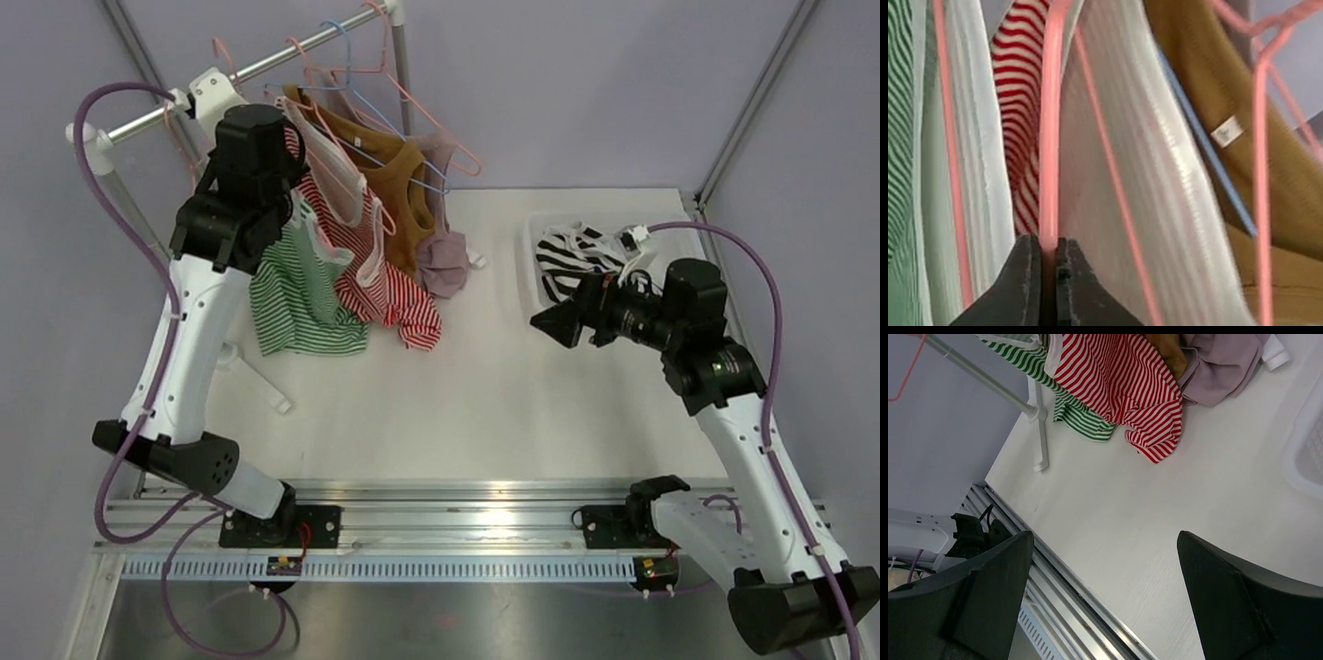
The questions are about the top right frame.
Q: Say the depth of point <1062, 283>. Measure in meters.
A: Estimated at 0.114 meters.
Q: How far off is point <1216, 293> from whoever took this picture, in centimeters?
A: Depth: 26.5 centimeters.
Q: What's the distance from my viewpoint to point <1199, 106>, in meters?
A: 0.340 meters.
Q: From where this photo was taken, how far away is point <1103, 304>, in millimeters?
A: 101 millimeters from the camera.
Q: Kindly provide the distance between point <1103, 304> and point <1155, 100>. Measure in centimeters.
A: roughly 20.4 centimeters
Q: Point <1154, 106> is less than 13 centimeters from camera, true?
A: No.
